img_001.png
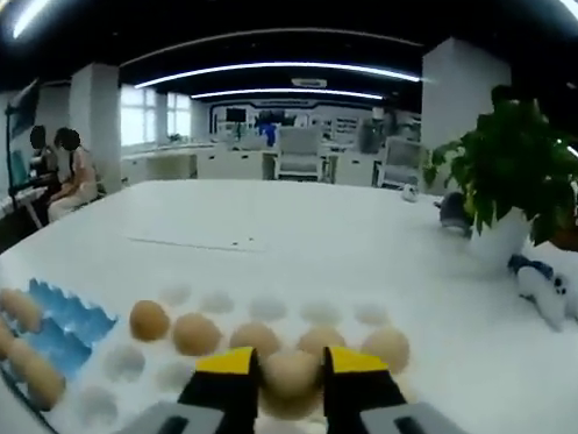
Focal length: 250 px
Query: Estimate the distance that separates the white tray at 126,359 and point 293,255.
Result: 1.0 ft
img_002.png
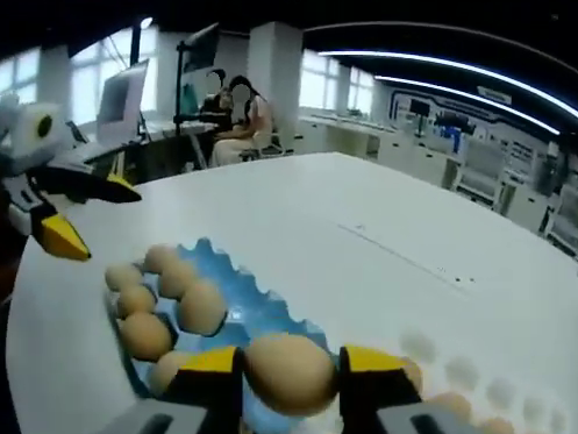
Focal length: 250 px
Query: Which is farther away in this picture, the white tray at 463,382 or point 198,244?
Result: point 198,244
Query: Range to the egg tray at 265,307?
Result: 0.7 ft
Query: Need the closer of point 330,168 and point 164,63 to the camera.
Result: point 330,168
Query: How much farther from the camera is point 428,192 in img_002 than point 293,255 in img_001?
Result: 1.1 ft
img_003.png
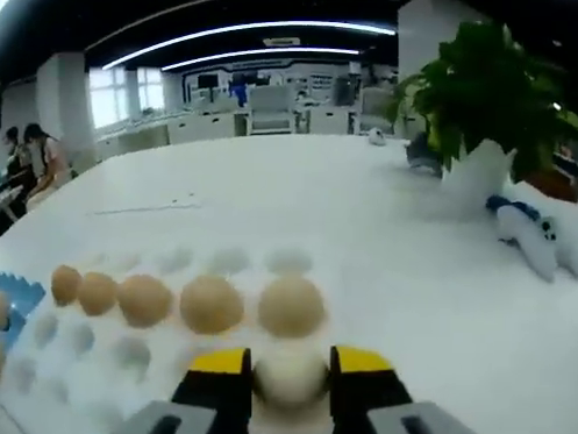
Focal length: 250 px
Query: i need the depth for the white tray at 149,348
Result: 0.4 ft
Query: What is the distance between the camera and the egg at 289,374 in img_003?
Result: 0.3 ft
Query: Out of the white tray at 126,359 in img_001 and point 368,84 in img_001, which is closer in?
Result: the white tray at 126,359 in img_001
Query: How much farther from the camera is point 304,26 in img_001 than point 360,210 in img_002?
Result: 7.3 ft
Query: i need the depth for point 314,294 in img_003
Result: 0.5 ft
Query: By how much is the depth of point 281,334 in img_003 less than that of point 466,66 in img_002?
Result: 9.0 ft
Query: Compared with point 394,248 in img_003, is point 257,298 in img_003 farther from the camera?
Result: nope
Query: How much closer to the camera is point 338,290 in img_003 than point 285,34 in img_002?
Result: 10.6 ft
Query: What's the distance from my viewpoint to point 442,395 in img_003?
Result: 0.3 ft
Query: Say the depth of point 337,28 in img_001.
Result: 8.8 ft
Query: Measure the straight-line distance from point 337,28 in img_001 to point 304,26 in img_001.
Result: 1.6 ft
